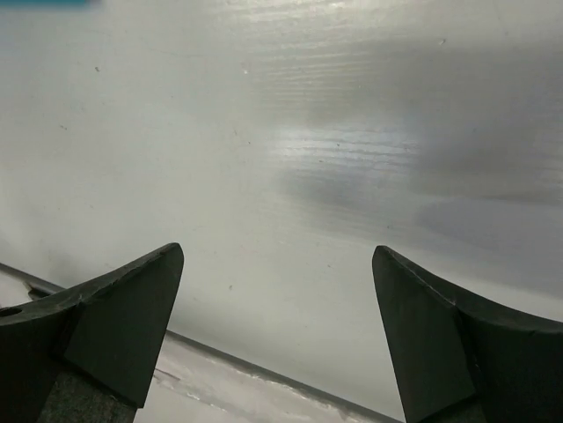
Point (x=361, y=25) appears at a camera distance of 13.5 centimeters.
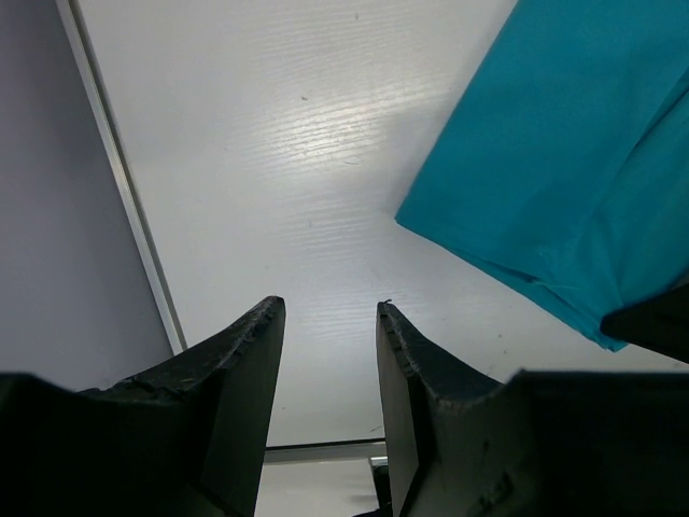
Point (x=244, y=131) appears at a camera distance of 31.9 centimeters.
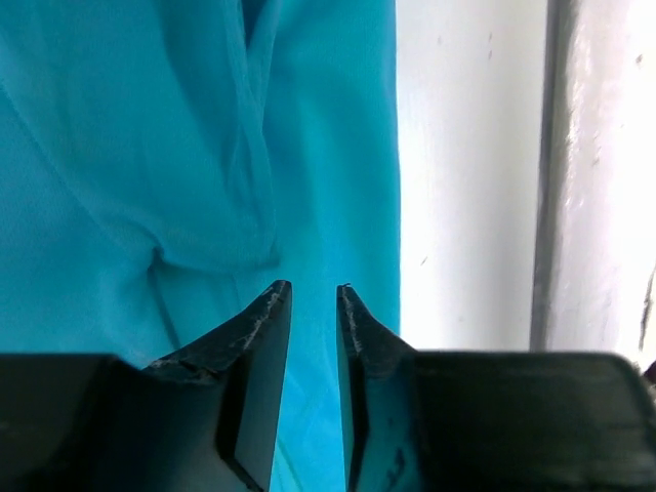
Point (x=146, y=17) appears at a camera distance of 13.4 centimeters.
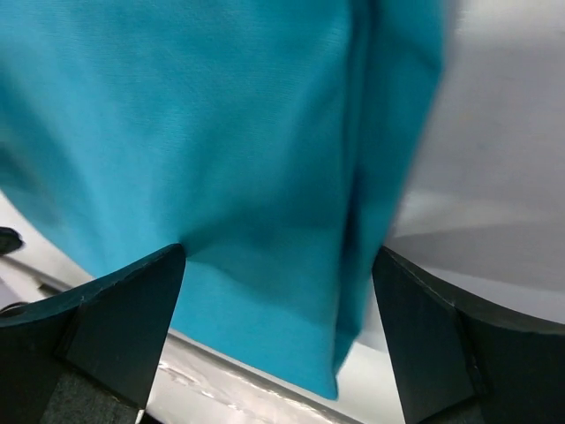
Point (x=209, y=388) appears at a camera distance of 41.7 centimeters.
